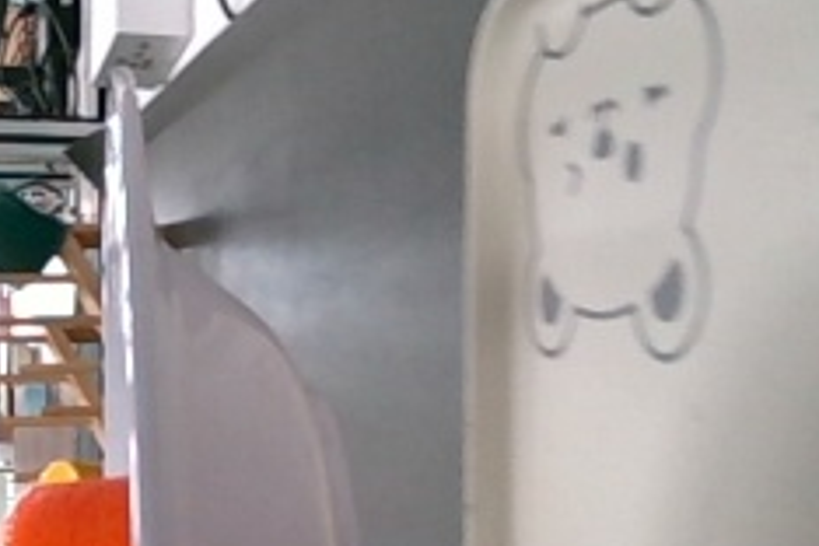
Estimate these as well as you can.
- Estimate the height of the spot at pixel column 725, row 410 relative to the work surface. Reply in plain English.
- Its height is 0 millimeters.
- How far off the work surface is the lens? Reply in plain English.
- It's 166 millimeters up.
